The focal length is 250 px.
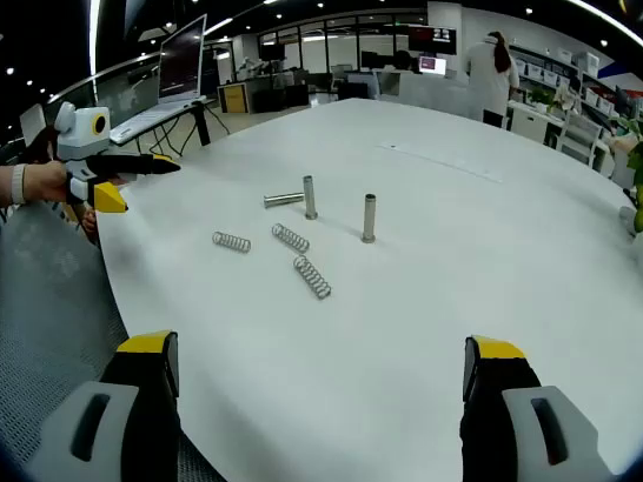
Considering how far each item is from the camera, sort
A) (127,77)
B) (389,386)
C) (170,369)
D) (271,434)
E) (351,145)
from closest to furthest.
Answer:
(170,369) < (271,434) < (389,386) < (351,145) < (127,77)

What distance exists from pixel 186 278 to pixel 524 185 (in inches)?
24.28

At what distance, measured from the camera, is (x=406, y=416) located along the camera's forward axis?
139 mm

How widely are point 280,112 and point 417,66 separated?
2.70 meters

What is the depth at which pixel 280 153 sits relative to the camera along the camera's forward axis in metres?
0.52

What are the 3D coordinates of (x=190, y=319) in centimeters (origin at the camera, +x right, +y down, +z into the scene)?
(-12.8, 7.8, 21.2)

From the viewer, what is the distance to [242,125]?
12.148 feet

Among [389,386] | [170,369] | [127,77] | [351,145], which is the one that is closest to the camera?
[170,369]

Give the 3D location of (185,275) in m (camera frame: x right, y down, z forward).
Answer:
(-0.157, 0.042, 0.257)

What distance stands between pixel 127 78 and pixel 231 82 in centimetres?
255.2

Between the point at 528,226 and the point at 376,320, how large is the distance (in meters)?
0.30

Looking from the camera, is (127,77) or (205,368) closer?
(205,368)

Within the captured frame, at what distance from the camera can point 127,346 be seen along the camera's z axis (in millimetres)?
71

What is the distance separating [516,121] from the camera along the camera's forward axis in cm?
178.9

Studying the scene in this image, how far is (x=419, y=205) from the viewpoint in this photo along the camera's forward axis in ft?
1.11

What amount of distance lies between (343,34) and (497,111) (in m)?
4.54

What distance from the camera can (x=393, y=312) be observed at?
212mm

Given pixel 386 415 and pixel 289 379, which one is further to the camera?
pixel 289 379

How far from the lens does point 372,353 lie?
0.603ft

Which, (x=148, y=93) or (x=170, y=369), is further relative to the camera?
(x=148, y=93)

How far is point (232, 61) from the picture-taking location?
460.1 cm

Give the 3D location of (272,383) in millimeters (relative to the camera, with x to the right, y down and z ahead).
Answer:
(-37, 111, 167)

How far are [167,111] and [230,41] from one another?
6.19 metres
